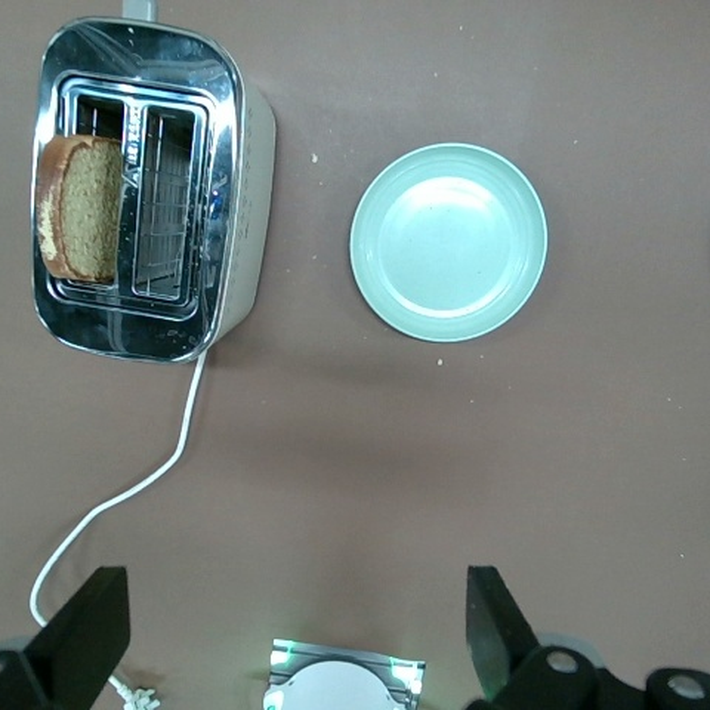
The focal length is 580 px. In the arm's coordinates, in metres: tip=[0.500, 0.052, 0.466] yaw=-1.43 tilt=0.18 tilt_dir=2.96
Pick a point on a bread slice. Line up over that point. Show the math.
Bread slice: at (80, 166)
Where the gripper would land: (351, 304)
Error right in the picture ≈ -0.181 m
Error up in the picture ≈ 0.135 m
Picture right, in the arm's axes = (cos(yaw), sin(yaw)) = (cos(-1.43), sin(-1.43)) = (0.140, -0.990)
Picture up, in the arm's axes = (-sin(yaw), cos(yaw)) = (0.990, 0.140)
Move = error right × picture right + error up × picture up = -0.181 × (0.140, -0.990) + 0.135 × (0.990, 0.140) = (0.108, 0.198) m
Goal = tip + move = (0.500, 0.052) + (0.108, 0.198) = (0.608, 0.250) m
Length of the move = √(0.108² + 0.198²) = 0.226 m
Already lined up (within 0.02 m)? 0.226 ≥ 0.02, so no
